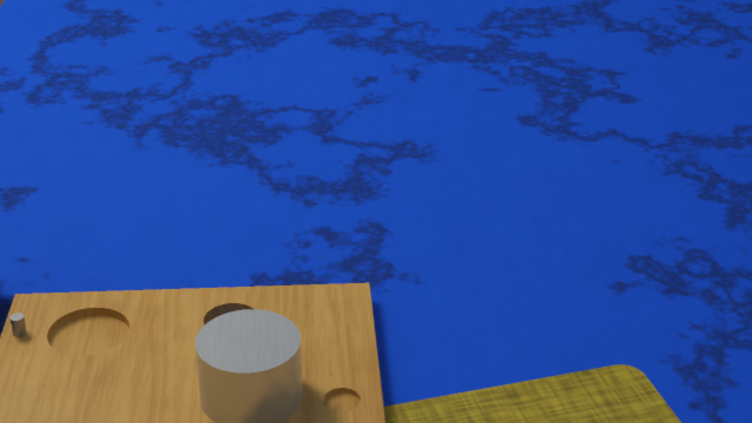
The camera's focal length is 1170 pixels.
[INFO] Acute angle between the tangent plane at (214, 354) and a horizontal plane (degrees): 0°
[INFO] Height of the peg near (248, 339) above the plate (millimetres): 34 millimeters
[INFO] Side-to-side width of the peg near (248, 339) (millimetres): 49 millimeters
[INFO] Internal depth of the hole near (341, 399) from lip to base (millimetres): 3 millimeters
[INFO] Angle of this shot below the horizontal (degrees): 31°
